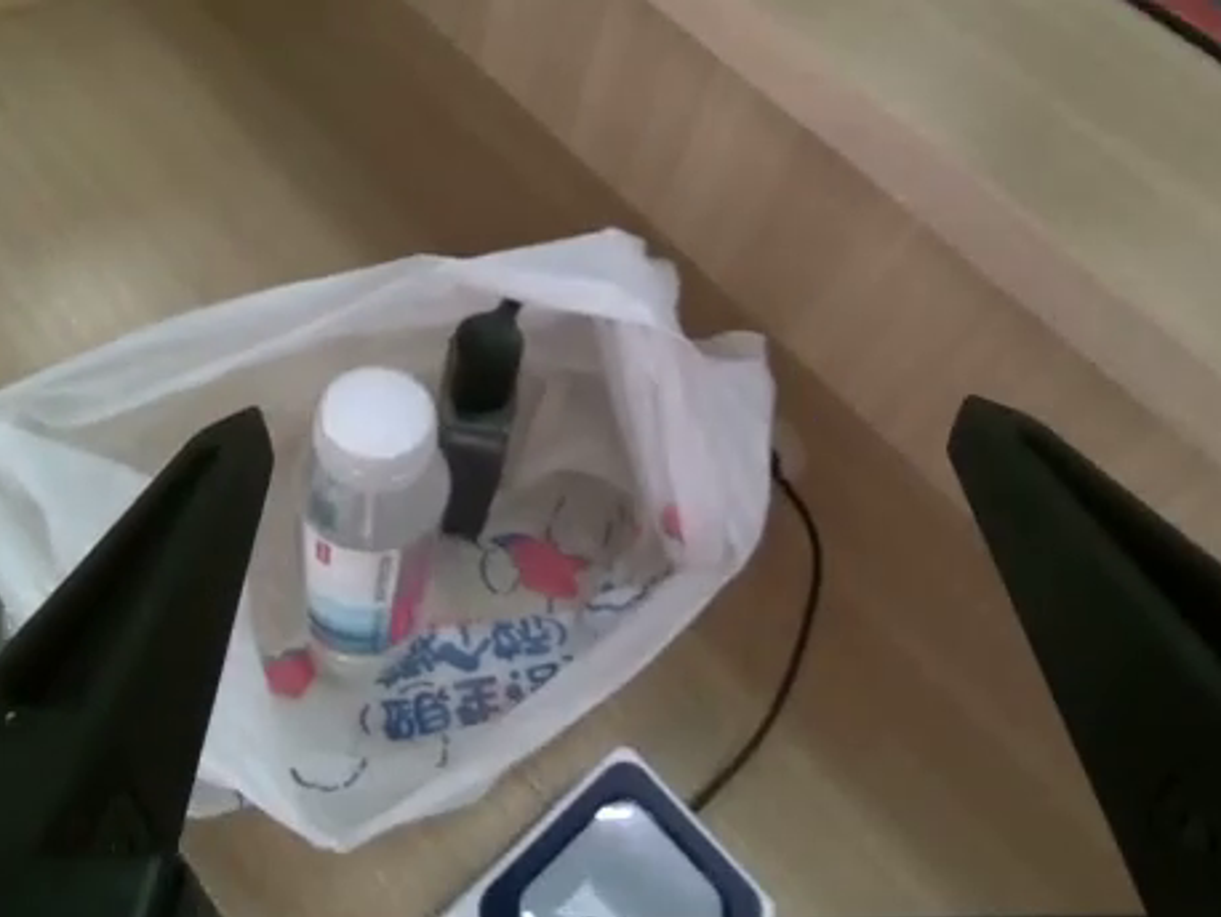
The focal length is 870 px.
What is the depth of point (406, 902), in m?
0.39
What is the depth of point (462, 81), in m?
0.66
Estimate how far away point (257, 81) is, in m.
0.62
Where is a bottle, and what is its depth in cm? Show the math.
Pixel: (377, 467)
Edge pixels: (306, 511), (439, 524)
Size in pixels = √((439 - 306)² + (524 - 511)²) = 134 px
Real size ≈ 4.7 cm
Distance = focal length × real size / size in pixels = 870 × 4.7 / 134 = 30.5 cm
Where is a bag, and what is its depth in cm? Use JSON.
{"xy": [609, 563], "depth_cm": 49.7}
